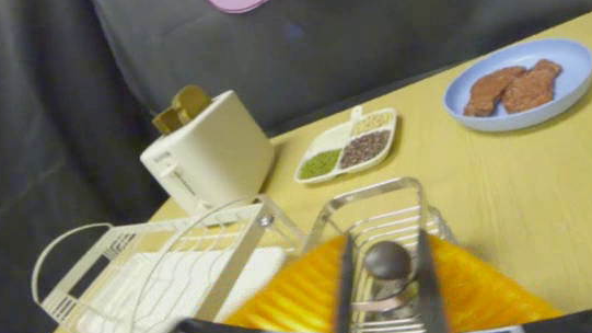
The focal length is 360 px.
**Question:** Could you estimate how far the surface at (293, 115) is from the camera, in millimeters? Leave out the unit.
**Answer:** 918

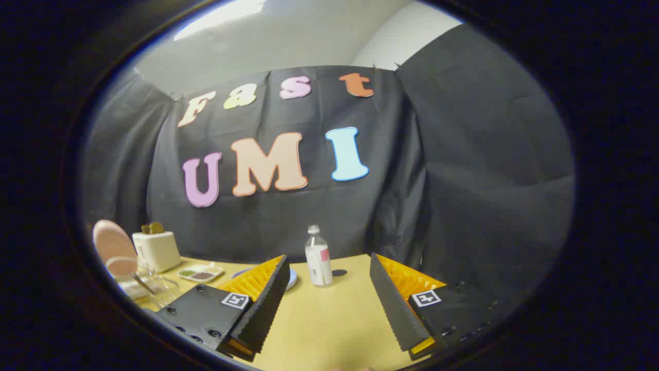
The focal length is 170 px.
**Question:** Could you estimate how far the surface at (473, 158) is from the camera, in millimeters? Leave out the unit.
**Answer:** 478

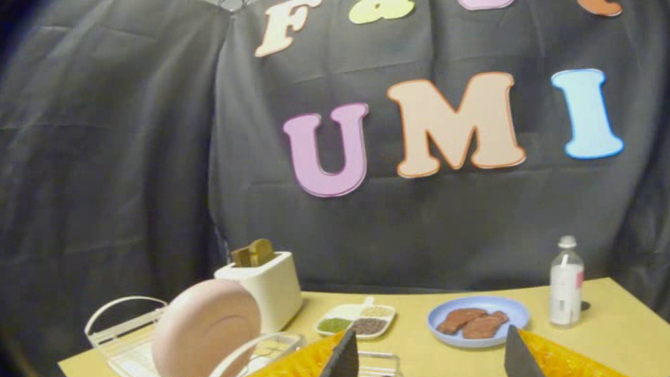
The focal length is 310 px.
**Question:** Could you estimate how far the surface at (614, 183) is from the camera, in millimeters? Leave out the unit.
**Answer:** 567

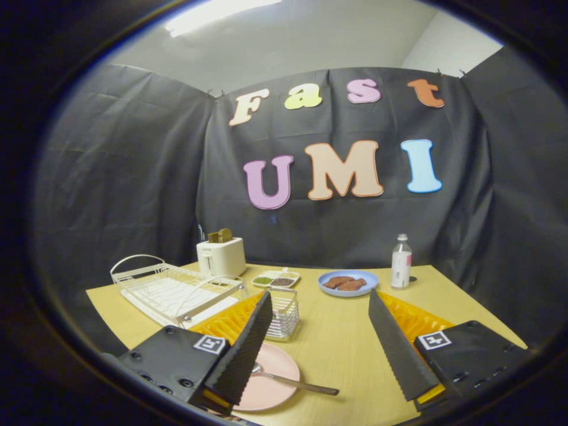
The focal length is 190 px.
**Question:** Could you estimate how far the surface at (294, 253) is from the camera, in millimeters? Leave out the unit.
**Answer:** 981

